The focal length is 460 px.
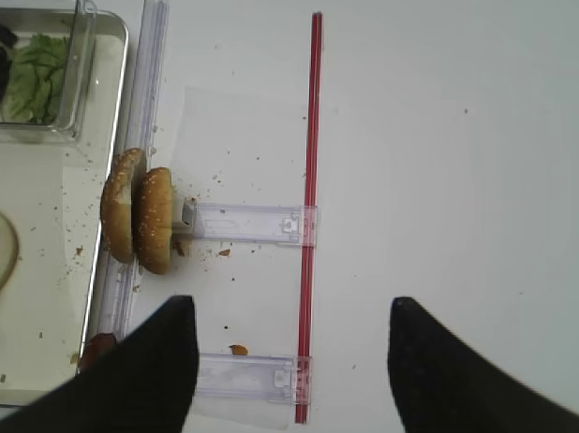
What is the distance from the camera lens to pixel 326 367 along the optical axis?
0.406 m

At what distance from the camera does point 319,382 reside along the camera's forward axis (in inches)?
15.86

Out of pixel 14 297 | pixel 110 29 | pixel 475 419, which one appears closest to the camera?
pixel 475 419

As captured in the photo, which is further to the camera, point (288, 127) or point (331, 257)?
point (288, 127)

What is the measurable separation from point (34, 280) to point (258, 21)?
33.4 cm

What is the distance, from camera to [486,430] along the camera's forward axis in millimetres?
66

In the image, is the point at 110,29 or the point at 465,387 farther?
the point at 110,29

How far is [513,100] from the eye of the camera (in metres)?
0.463

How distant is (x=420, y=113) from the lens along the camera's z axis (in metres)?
0.460

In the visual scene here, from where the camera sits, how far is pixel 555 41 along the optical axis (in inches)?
18.79

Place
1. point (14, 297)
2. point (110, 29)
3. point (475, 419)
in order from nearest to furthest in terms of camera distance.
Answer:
1. point (475, 419)
2. point (14, 297)
3. point (110, 29)

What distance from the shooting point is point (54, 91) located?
44.6cm

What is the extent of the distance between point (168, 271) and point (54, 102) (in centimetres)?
20.0

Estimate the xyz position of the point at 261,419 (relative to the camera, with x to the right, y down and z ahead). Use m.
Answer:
(-0.023, 0.173, 0.396)

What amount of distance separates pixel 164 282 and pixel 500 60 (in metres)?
0.404

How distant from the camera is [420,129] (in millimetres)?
456

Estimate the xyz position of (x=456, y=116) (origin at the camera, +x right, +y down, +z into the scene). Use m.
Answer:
(0.169, -0.101, 0.460)

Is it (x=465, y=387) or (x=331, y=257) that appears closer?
(x=465, y=387)

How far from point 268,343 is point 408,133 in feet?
0.802

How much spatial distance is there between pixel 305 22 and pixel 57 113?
0.854 feet

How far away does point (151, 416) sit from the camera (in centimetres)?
6.9

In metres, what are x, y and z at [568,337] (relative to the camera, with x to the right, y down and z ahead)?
(0.250, 0.108, 0.414)

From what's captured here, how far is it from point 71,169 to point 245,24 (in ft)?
0.751
